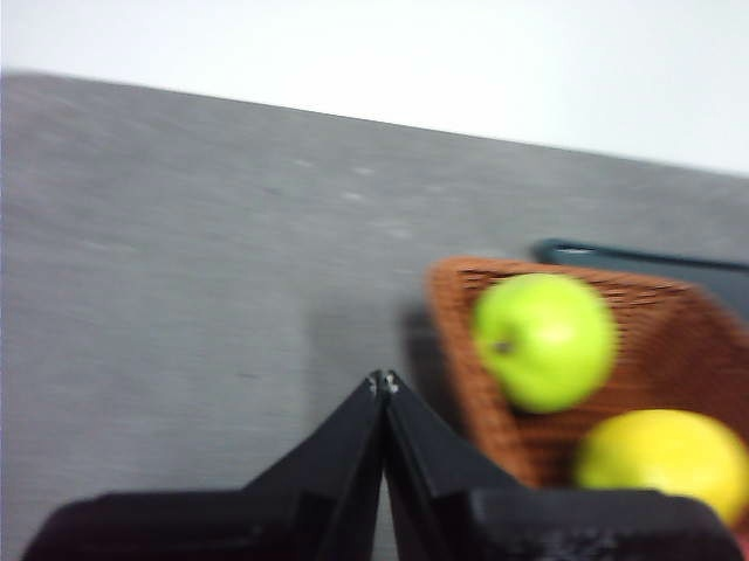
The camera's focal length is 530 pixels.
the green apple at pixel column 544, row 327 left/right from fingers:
Right by 3.0 in.
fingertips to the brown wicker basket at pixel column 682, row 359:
10.9 in.
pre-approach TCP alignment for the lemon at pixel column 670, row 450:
Right by 4.6 in, then down by 2.8 in.
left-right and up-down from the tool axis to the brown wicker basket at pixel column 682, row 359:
Right by 7.4 in, then down by 3.6 in.
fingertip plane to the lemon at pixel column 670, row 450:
2.6 in.
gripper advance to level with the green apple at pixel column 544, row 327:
4.4 in.
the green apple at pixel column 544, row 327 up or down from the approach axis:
Down.
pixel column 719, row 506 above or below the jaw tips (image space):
Below.
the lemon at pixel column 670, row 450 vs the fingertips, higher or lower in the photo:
Lower.
